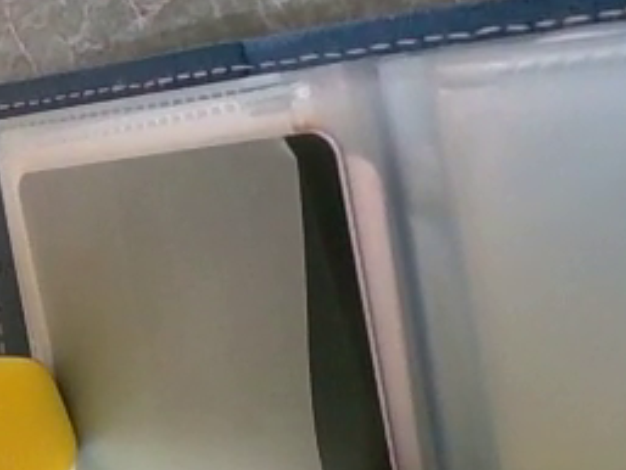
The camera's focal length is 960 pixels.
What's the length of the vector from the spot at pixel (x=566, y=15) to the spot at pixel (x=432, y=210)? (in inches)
0.9 in
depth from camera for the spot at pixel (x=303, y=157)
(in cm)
9.5 cm
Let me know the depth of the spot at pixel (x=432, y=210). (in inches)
3.5 in
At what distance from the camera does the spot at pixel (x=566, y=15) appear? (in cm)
8.1 cm
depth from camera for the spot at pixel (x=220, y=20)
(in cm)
10.8 cm
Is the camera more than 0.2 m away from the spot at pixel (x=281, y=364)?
no
